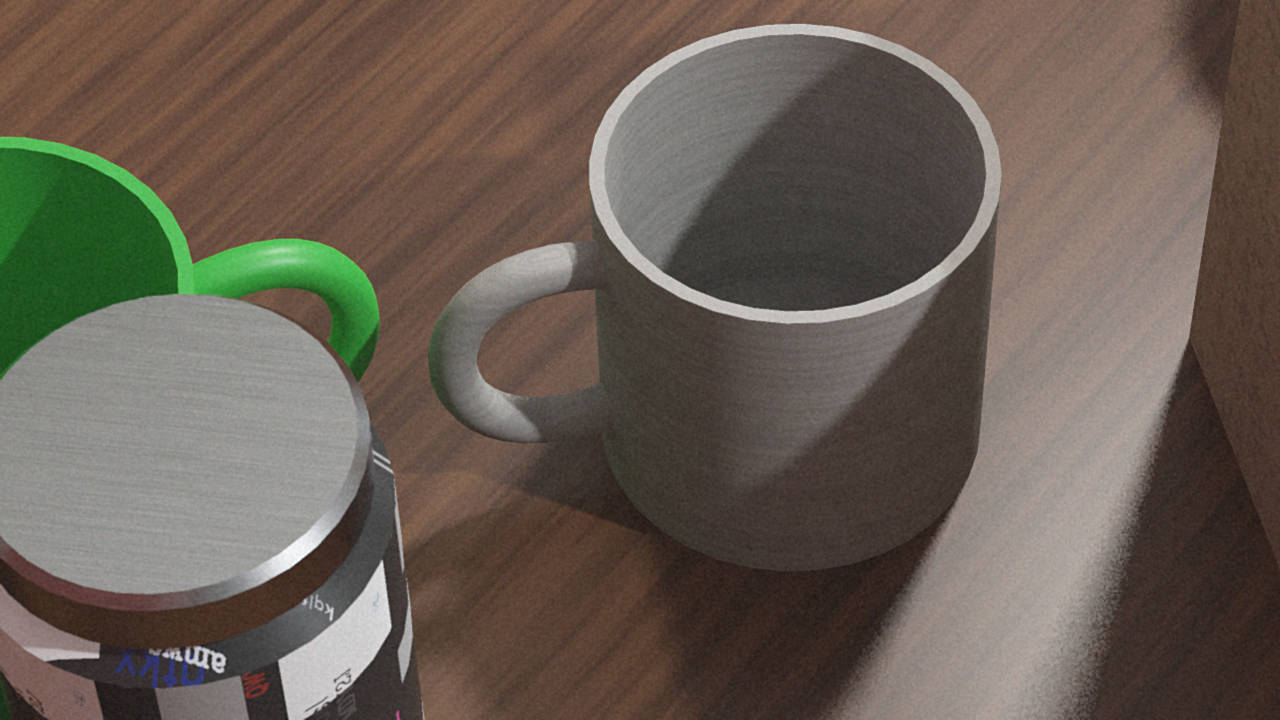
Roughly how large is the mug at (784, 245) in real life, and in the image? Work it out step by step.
Actual size ≈ 11.2 cm
Edges: (641, 512), (894, 43)
Apparent size = √((894 − 641)² + (512 − 43)²) = 533 px
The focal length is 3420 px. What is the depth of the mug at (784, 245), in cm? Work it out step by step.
Depth = focal length × actual size ÷ apparent size = 3420 × 11.2 ÷ 533 = 71.9 cm
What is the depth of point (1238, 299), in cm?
71.2
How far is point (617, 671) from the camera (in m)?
0.701
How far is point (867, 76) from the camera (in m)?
0.711
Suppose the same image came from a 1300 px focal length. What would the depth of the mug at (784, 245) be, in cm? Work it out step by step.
Depth = focal length × actual size ÷ apparent size = 1300 × 11.2 ÷ 533 = 27.3 cm
